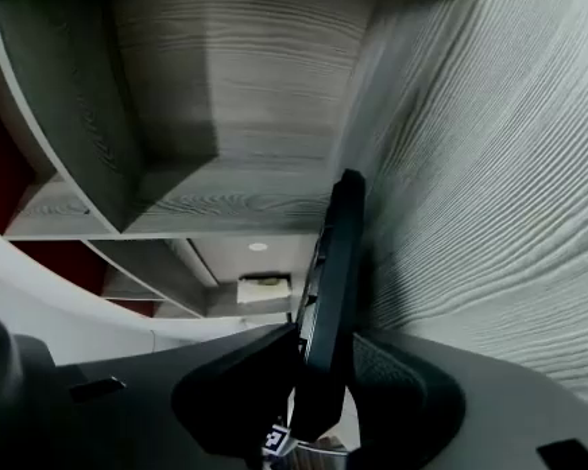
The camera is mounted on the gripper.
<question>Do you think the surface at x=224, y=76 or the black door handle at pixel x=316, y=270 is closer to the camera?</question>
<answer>No black door handle in view.</answer>
